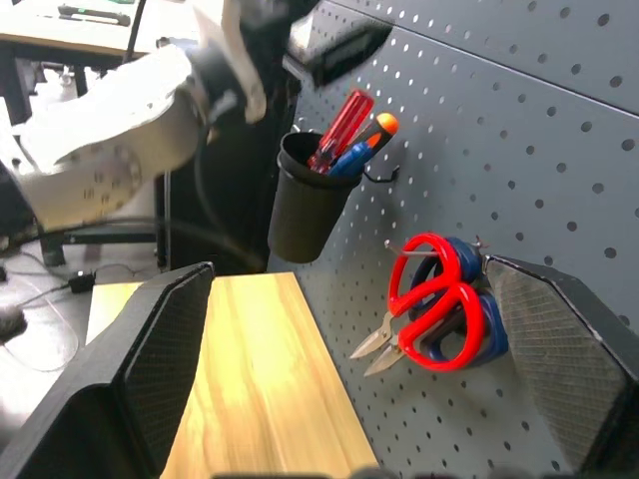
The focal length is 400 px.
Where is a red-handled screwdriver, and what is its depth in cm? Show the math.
Position in the image: (340, 127)
Opposite edges: (331, 126), (351, 139)
Apparent size = sqrt((351 - 331)^2 + (139 - 126)^2) = 24 px
True size: about 2.0 cm
Distance = focal length * true size / apparent size = 400 * 2.0 / 24 = 33.3 cm
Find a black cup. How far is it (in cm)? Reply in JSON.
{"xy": [309, 199], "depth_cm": 34.4}
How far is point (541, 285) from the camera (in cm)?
8.1
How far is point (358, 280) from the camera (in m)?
0.440
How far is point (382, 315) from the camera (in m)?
0.391
